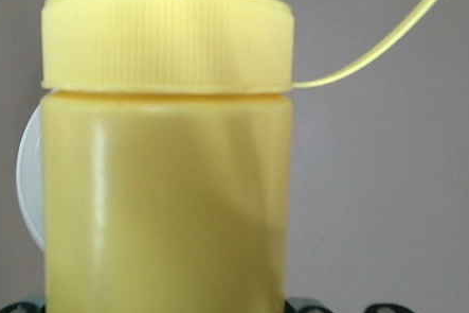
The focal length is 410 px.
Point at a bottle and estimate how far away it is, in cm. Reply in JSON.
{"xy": [166, 112], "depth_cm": 7.6}
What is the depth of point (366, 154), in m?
0.373
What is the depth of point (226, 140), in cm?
8.0
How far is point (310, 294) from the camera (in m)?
0.378
